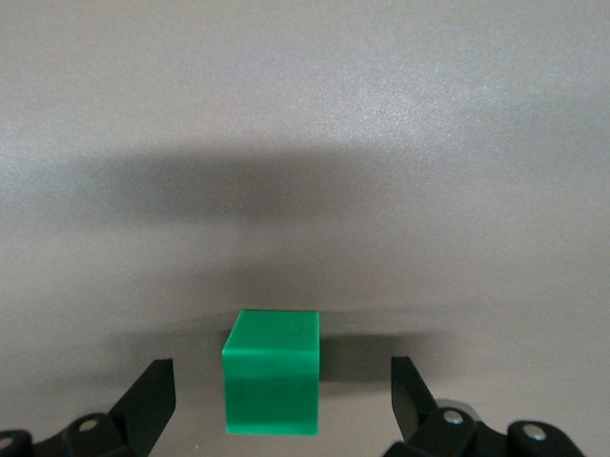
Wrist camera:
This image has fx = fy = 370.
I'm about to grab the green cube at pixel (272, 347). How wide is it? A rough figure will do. 3 centimetres
